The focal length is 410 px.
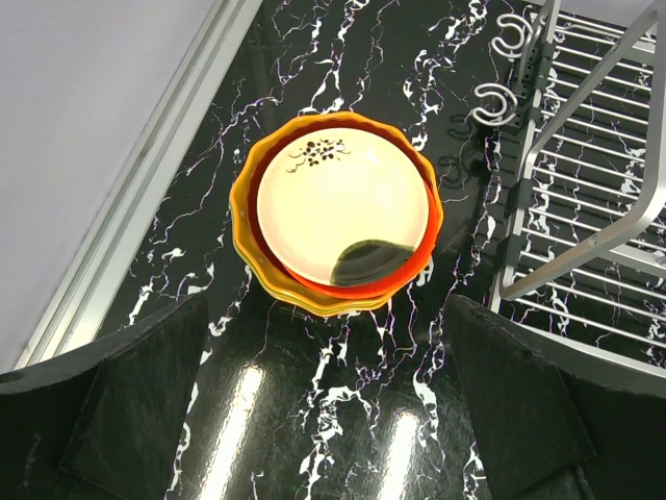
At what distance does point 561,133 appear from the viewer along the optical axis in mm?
476

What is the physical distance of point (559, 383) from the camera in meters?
0.076

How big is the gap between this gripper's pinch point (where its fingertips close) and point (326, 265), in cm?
19.8

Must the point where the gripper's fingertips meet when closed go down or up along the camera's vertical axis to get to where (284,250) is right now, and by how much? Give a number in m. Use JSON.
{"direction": "up", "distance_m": 0.022}

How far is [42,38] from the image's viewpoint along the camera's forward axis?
1.110ft

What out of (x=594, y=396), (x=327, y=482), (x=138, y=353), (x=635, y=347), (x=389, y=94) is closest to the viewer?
(x=594, y=396)

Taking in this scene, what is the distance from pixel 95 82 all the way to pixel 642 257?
1.586ft

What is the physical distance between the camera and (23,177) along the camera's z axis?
14.30 inches

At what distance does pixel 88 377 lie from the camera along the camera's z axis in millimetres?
76

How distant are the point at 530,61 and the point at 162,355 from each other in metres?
0.492

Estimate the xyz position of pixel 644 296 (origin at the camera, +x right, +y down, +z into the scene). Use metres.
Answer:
(0.322, 0.044, 0.416)

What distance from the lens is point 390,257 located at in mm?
350

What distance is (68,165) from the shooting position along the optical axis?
409 millimetres

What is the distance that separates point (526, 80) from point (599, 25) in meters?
0.202

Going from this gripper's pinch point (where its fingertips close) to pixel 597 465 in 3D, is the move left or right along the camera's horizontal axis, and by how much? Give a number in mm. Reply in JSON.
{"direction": "right", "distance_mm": 46}

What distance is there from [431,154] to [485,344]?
38.3 centimetres

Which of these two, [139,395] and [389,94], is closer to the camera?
[139,395]

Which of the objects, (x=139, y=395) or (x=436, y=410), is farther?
(x=436, y=410)

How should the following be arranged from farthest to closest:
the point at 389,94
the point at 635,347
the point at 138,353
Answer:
1. the point at 389,94
2. the point at 635,347
3. the point at 138,353

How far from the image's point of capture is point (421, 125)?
1.555ft

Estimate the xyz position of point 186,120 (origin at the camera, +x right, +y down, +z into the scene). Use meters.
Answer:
(-0.174, -0.157, 0.475)

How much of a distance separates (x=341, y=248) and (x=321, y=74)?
0.835 ft

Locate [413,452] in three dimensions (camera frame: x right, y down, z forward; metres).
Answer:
(0.072, 0.180, 0.366)

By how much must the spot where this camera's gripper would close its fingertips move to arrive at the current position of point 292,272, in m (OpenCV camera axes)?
(-0.033, -0.004, 0.195)

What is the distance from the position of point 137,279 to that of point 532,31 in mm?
546

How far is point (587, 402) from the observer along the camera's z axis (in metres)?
0.068

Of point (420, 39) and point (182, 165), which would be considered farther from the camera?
point (420, 39)
